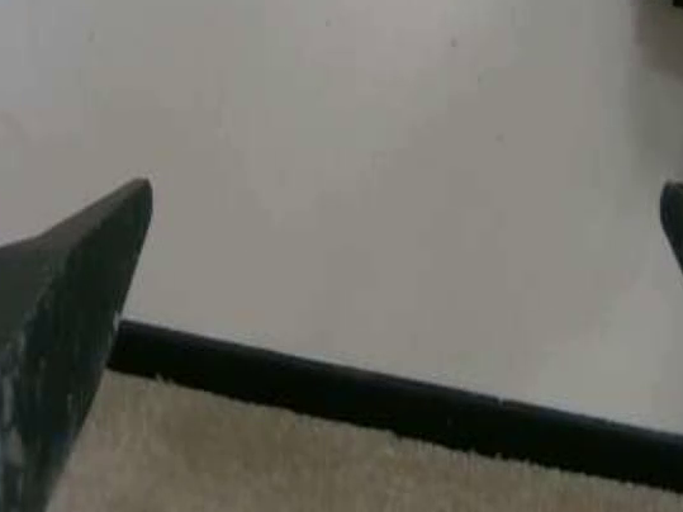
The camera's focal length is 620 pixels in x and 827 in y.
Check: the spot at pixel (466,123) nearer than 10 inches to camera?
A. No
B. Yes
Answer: A.
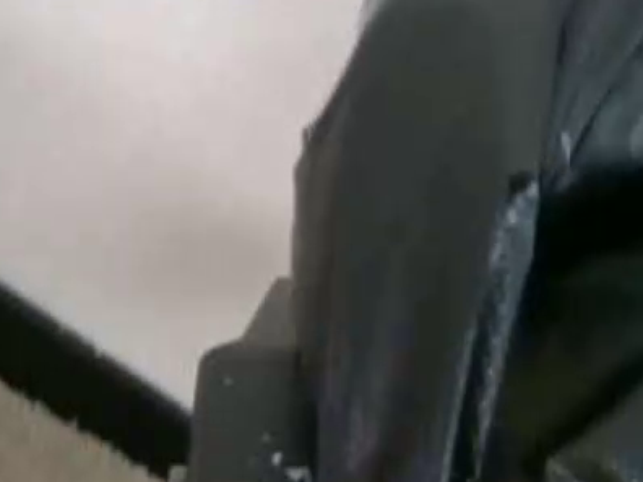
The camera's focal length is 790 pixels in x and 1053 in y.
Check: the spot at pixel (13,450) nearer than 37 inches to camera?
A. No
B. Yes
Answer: B.
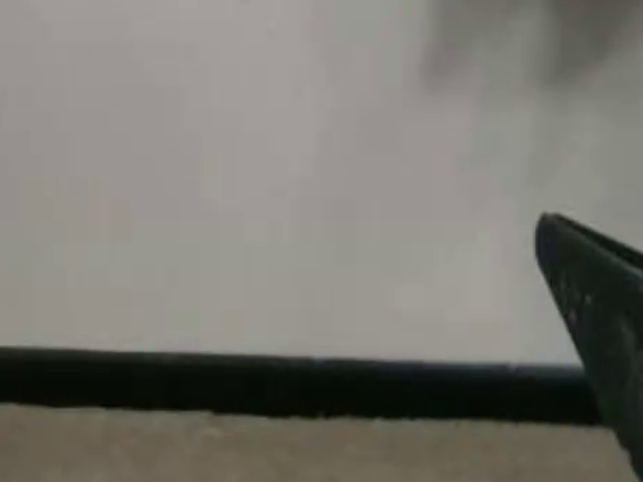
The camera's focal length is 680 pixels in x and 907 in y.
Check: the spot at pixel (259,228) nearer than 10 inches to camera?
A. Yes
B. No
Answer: B.
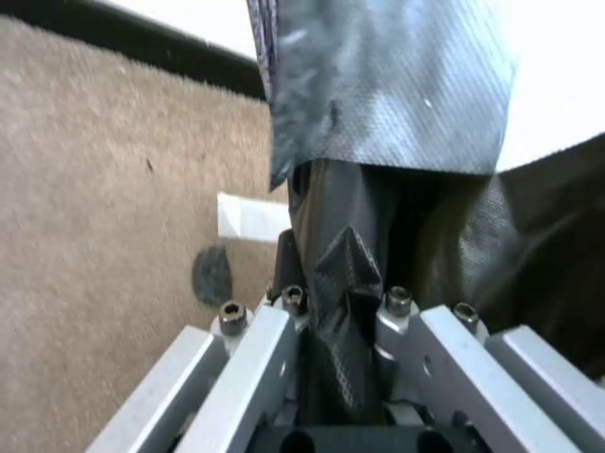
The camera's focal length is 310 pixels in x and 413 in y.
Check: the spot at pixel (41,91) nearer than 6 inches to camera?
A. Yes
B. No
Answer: B.
